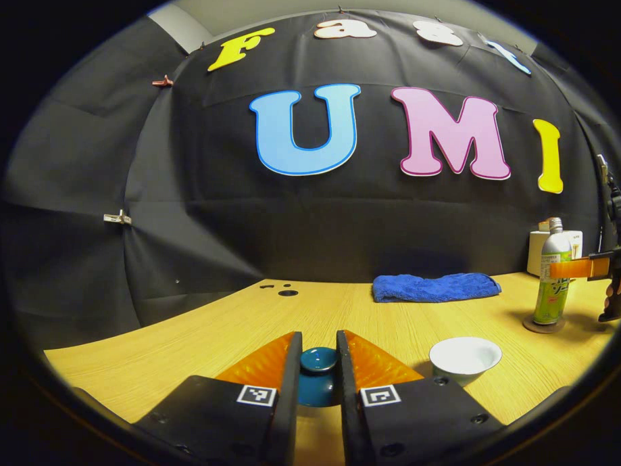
Estimate the distance from the camera to the folded blue towel at (433, 287). Answer in centimeters.
Answer: about 48.6 cm
Which one is deeper in the image, the wood-grain table at (172, 344) or the teal lid at (318, 373)?
Answer: the wood-grain table
Check whether the surface at (404, 382) lies at a greater depth than the surface at (372, 232).
Answer: no
Along the viewing direction, how far away is the surface at (155, 155)? Answer in centimeters.
Answer: about 50.5 cm
